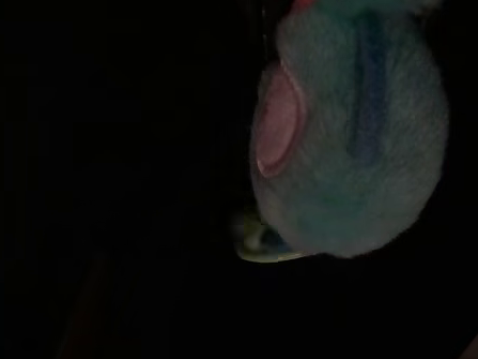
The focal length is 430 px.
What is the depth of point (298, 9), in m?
0.069
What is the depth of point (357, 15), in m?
0.066
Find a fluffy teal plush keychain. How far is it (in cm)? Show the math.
Pixel: (350, 129)
Edges: (277, 49), (438, 74)
Size in the image = √((438 - 277)² + (74 - 49)²) = 163 px
Actual size ≈ 2.8 cm
Distance = focal length · actual size / size in the image = 430 · 2.8 / 163 = 7.4 cm
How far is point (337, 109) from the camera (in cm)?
6.7
